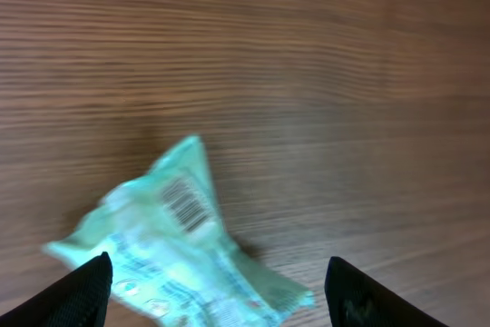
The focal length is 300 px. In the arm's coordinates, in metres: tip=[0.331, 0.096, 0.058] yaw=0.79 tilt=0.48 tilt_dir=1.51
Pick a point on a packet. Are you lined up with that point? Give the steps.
Packet: at (190, 282)
Going straight down, the gripper lands at: (186, 229)
Offset right in the image: about 0.001 m
Offset up in the image: about -0.025 m
Image right, in the arm's axes = (cos(yaw), sin(yaw)) = (cos(0.79), sin(0.79)) = (0.704, 0.710)
Image up, in the arm's axes = (-sin(yaw), cos(yaw)) = (-0.710, 0.704)
Move = offset right * image right + offset up * image up = 0.001 * (0.704, 0.710) + (-0.025) * (-0.710, 0.704) = (0.018, -0.017) m
Target = tip + move = (0.331, 0.096) + (0.018, -0.017) = (0.349, 0.079) m
Distance to move = sqrt(0.018^2 + (-0.017)^2) = 0.025 m
Lined up (within 0.02 m)? 0.025 >= 0.02, so no
